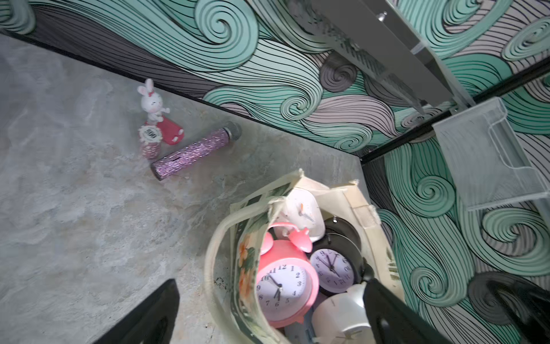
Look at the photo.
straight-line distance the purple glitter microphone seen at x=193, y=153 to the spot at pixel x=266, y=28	299 millimetres.
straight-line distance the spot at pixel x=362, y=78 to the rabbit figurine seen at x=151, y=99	537 millimetres.
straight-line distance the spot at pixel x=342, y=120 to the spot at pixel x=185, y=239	610 millimetres.
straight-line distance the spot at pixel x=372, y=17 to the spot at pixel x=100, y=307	565 millimetres.
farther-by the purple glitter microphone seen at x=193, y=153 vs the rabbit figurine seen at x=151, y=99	61 millimetres.
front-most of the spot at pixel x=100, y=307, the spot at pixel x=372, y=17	The spot at pixel x=372, y=17.
